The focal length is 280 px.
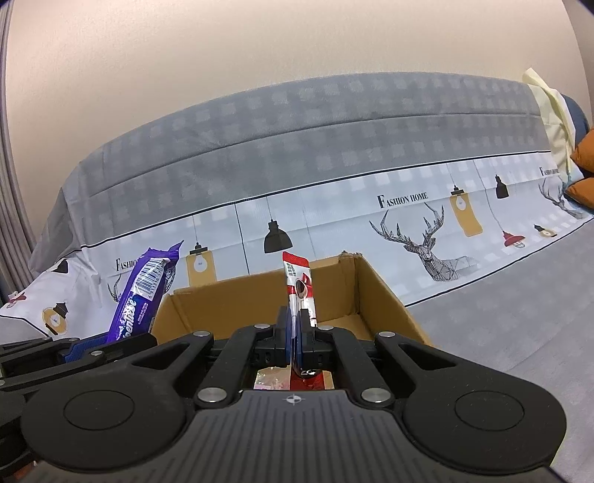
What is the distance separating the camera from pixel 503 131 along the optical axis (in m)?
0.598

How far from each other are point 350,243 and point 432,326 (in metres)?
0.247

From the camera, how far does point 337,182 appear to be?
0.588 m

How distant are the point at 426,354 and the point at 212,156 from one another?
0.594 meters

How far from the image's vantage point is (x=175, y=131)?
0.560 m

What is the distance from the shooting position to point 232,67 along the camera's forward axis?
646 millimetres

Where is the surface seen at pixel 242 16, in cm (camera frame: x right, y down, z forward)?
(-15.4, -68.6, 58.9)

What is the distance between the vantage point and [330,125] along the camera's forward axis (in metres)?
0.577

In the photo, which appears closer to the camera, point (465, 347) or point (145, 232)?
point (465, 347)

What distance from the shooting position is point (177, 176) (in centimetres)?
57.1

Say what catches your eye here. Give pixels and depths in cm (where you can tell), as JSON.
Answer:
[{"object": "box", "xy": [270, 381]}, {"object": "purple bar", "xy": [145, 293], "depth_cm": 16.4}]

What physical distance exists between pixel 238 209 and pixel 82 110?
68.6 cm

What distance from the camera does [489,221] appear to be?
1.872ft

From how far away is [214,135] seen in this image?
56.6 centimetres

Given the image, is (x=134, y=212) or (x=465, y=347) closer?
(x=465, y=347)

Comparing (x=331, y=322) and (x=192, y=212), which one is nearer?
(x=331, y=322)

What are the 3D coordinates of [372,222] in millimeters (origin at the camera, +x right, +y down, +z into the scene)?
(166, -59, 577)

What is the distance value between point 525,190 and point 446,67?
46.6 cm
